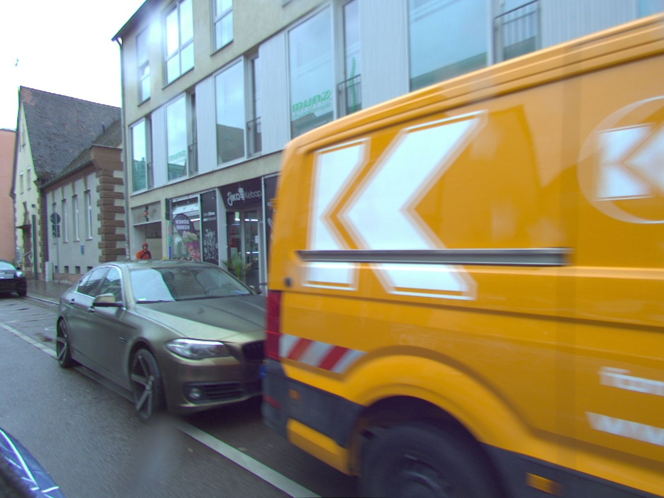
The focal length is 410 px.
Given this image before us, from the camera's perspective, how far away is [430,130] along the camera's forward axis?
5.85 ft

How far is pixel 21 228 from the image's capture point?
97.5 ft

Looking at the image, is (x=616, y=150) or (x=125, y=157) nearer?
(x=616, y=150)

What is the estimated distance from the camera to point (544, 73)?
159 cm

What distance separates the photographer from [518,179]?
1651mm

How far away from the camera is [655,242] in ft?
4.28

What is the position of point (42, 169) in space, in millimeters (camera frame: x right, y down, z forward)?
(-17784, -4757, 26161)

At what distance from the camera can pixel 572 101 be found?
1518 millimetres

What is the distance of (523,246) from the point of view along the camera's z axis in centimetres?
152

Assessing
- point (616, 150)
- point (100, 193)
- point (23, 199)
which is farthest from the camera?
point (23, 199)

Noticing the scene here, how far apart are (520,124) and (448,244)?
0.56m

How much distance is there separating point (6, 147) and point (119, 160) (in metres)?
24.5

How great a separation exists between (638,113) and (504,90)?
0.47 metres

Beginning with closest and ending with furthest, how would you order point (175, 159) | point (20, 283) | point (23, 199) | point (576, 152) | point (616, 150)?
point (616, 150) < point (576, 152) < point (175, 159) < point (20, 283) < point (23, 199)

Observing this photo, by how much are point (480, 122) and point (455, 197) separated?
38cm

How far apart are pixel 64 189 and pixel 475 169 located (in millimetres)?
26113

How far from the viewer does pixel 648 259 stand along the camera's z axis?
1290 mm

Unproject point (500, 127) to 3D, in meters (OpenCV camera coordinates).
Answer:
(0.68, -0.48, 1.65)

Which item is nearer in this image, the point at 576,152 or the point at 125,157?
the point at 576,152

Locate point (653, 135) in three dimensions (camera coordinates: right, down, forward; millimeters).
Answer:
(1068, -365, 1337)

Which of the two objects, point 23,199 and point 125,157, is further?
point 23,199

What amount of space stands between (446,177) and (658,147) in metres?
0.71

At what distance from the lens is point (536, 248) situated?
1.50m
